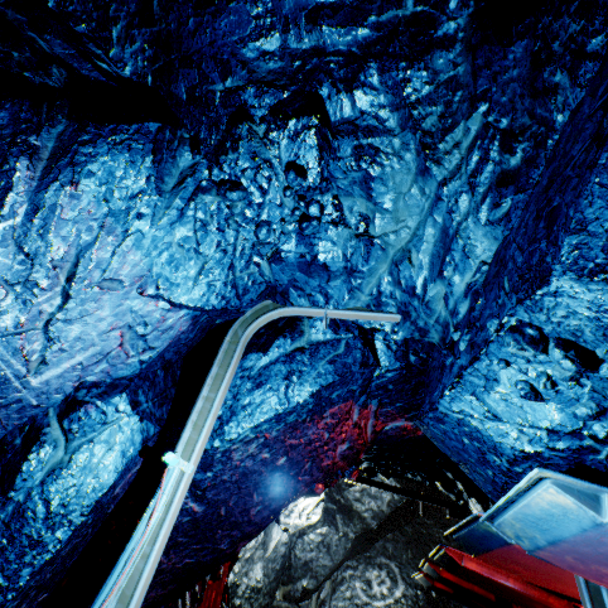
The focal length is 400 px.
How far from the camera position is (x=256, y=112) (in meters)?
3.06

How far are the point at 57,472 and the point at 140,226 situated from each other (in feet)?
6.80

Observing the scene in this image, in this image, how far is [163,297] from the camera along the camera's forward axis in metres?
3.60

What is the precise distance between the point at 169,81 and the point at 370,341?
312 centimetres

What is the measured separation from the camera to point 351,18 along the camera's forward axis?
2.65 metres

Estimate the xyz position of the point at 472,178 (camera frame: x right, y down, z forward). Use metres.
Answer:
(1.20, -0.91, 2.87)

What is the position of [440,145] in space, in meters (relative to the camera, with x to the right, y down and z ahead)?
(1.00, -1.17, 2.90)

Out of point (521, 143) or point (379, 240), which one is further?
point (379, 240)

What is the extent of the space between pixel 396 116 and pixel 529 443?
2.46 meters

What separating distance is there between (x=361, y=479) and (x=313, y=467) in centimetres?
841

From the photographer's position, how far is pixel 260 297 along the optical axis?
421 centimetres

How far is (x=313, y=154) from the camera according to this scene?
10.4 ft

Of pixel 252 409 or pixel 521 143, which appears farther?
pixel 252 409

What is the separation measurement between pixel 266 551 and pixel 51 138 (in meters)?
17.1

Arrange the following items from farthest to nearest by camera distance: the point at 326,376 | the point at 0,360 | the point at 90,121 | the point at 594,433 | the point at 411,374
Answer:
the point at 411,374 > the point at 326,376 > the point at 0,360 > the point at 90,121 > the point at 594,433

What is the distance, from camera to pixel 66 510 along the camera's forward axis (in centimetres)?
330

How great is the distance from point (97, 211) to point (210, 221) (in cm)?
90

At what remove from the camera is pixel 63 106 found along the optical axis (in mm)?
2637

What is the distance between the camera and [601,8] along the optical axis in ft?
6.38

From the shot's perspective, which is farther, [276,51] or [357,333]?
[357,333]

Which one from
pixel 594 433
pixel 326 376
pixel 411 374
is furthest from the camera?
pixel 411 374

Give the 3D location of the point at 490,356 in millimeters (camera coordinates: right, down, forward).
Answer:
(1223, 334, 2735)

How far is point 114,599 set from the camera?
304 centimetres
